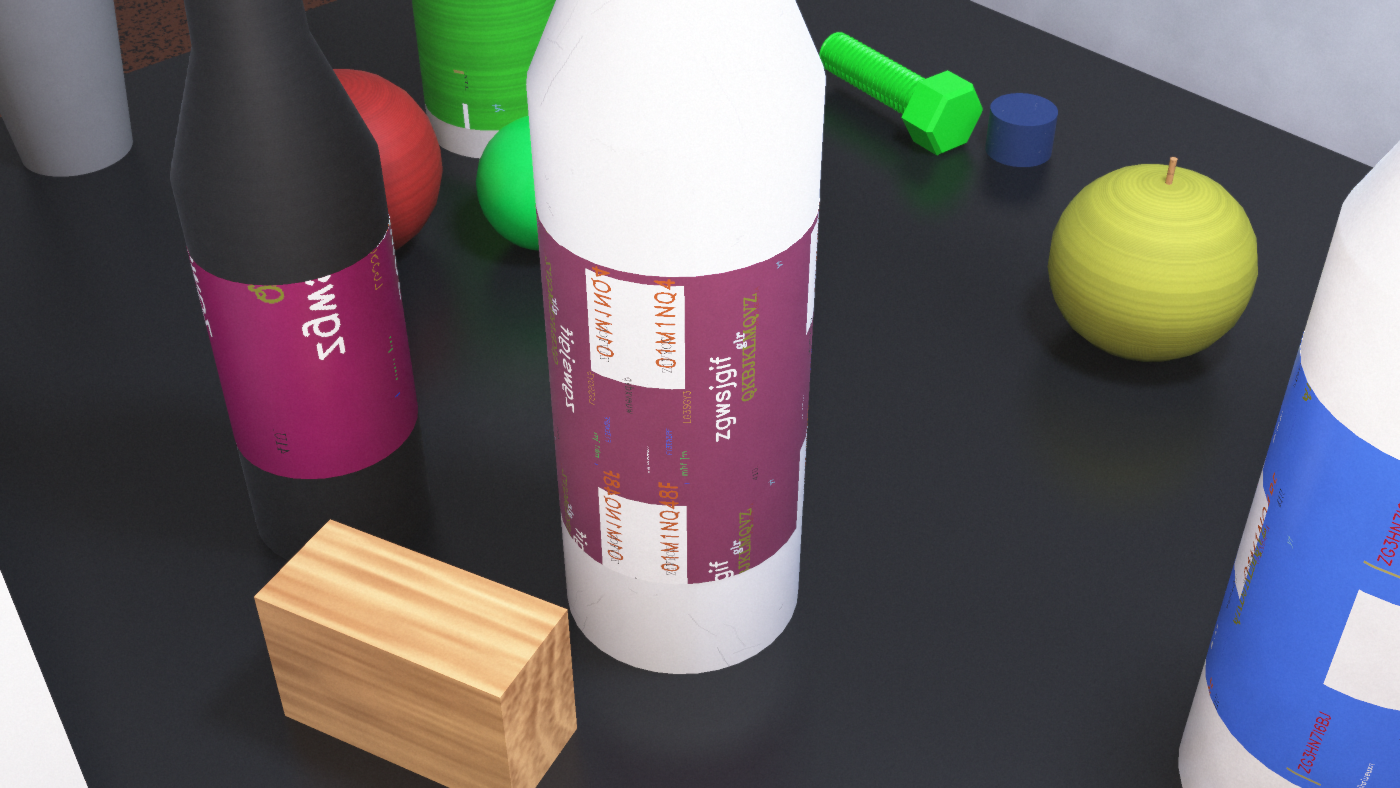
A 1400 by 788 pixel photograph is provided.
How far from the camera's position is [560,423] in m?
0.45

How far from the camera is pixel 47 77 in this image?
0.68 m

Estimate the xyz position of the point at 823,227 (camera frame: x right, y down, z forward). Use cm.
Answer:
(5.4, -7.2, 68.3)

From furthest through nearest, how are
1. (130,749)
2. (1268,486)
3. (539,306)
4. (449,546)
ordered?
(539,306), (449,546), (130,749), (1268,486)

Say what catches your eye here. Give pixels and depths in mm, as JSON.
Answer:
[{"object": "cylinder", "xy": [1021, 129], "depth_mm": 709}, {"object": "block", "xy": [420, 661], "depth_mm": 424}]

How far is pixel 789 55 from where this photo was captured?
379 millimetres

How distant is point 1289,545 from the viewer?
1.236 ft

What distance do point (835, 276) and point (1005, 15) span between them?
0.27 m

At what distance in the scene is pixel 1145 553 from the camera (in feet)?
1.73

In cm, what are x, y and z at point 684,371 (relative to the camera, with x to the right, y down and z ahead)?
(-0.4, -0.6, 41.2)

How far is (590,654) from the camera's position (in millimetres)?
494

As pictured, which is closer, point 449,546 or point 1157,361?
point 449,546

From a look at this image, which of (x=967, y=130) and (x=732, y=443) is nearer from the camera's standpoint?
(x=732, y=443)

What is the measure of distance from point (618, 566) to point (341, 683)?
0.09 meters

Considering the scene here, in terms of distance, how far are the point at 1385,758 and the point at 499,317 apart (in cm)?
37.0

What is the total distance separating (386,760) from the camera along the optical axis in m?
0.46

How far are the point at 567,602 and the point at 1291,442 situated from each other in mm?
238

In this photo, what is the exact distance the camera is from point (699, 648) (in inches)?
18.94
